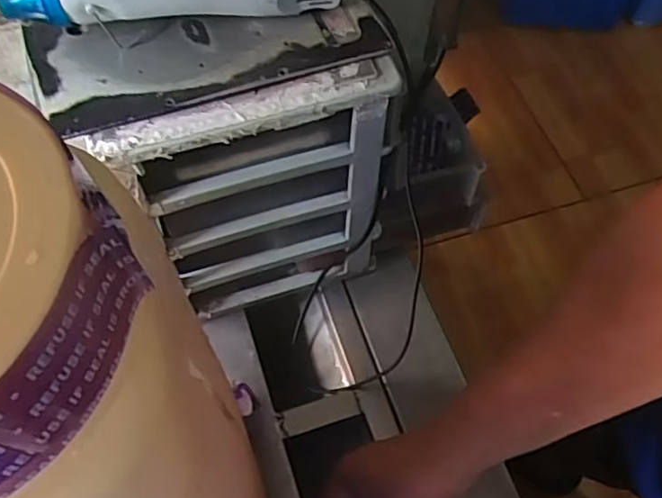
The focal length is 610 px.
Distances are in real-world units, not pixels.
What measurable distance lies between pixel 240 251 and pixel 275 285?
73mm

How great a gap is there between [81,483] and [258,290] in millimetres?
444

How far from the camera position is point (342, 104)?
1.357ft

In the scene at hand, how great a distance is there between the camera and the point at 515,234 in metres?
1.414

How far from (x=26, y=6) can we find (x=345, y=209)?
0.269 meters

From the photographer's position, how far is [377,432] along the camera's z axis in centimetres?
56.0

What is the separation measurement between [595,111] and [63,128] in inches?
62.81

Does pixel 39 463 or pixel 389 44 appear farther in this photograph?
pixel 389 44

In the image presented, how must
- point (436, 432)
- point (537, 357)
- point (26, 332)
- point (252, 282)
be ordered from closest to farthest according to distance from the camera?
point (26, 332), point (537, 357), point (436, 432), point (252, 282)

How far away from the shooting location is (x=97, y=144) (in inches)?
15.52

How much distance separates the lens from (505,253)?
139.6 centimetres

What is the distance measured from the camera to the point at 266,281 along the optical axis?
61.1cm

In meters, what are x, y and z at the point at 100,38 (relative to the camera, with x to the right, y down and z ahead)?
(-0.162, -0.148, 0.438)

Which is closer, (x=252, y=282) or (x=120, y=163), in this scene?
(x=120, y=163)

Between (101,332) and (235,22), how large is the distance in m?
0.331

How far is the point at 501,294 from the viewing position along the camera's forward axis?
1365 millimetres

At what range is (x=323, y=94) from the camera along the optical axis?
1.363 ft

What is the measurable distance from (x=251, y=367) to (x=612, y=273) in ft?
1.205

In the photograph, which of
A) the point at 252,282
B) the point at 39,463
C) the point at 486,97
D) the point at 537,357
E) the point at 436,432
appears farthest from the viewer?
the point at 486,97

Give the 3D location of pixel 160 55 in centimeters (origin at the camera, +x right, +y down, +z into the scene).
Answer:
(-11.8, -13.4, 43.1)

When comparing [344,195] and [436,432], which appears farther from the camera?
[344,195]

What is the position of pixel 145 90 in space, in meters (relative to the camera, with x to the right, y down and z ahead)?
(-0.124, -0.105, 0.415)

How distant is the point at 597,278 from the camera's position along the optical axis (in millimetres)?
319
